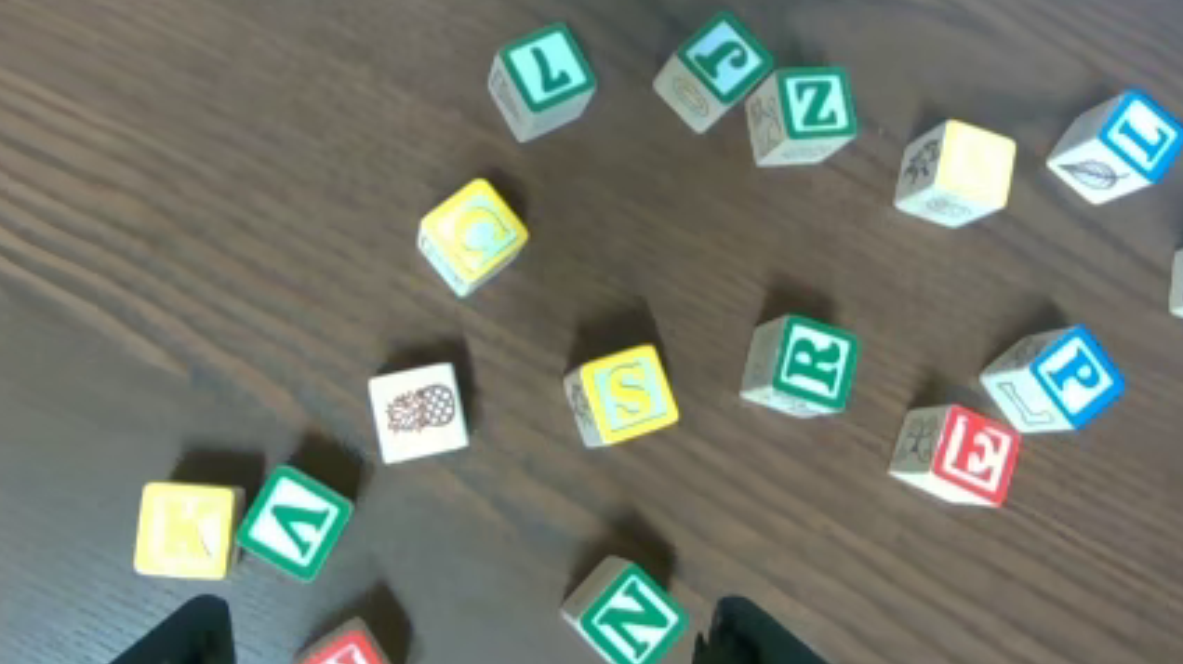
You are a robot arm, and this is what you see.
required jaw opening for the green block at pixel (297,520) (metres) = 0.03
